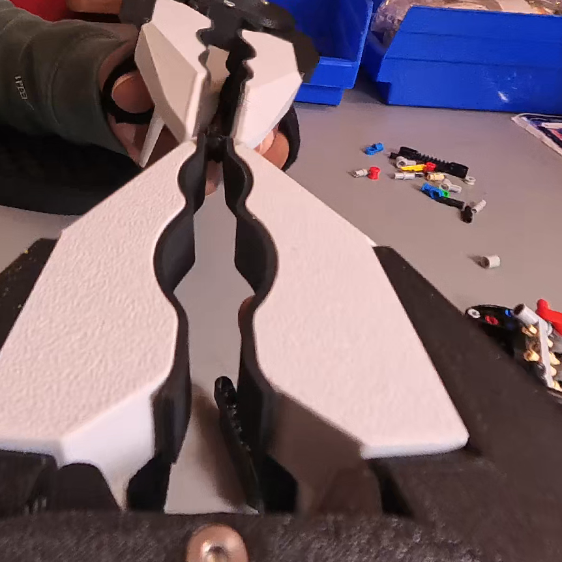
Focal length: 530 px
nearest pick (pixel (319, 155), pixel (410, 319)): pixel (410, 319)
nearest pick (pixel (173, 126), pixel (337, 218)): pixel (337, 218)
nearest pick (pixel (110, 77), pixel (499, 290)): pixel (110, 77)
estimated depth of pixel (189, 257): 108 mm
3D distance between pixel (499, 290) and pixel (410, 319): 263 mm
